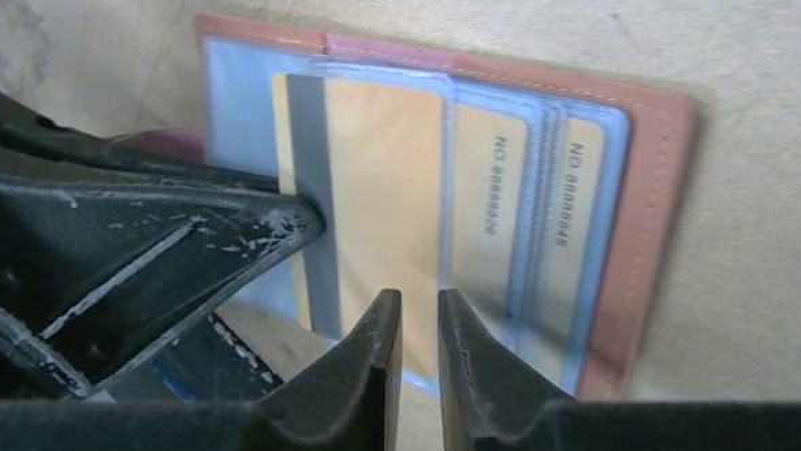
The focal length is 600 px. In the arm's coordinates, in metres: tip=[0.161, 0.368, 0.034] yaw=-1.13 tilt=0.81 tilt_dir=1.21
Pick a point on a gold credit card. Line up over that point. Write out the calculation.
Gold credit card: pixel (382, 204)
Where the gripper would land: (456, 277)
Error right in the image ≈ -0.024 m
Error up in the image ≈ 0.017 m
Image right, in the arm's axes = (cos(yaw), sin(yaw)) = (cos(-1.13), sin(-1.13)) = (0.427, -0.904)
Image up, in the arm's axes = (-sin(yaw), cos(yaw)) = (0.904, 0.427)
Move = error right * image right + error up * image up = -0.024 * (0.427, -0.904) + 0.017 * (0.904, 0.427) = (0.005, 0.029) m
Goal = tip + move = (0.161, 0.368) + (0.005, 0.029) = (0.166, 0.397) m
Distance to move = sqrt(0.005^2 + 0.029^2) = 0.029 m
Lined up to begin with (within 0.02 m)? 0.029 >= 0.02, so no
